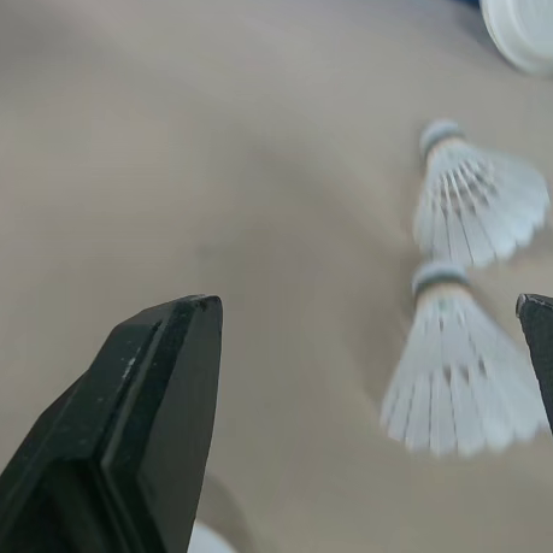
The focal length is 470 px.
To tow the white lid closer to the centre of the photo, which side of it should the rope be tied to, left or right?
left

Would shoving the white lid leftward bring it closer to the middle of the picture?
yes

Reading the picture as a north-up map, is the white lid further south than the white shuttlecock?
no

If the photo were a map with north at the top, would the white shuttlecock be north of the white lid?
no

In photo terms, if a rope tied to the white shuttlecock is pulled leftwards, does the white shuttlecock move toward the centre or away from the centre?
toward the centre

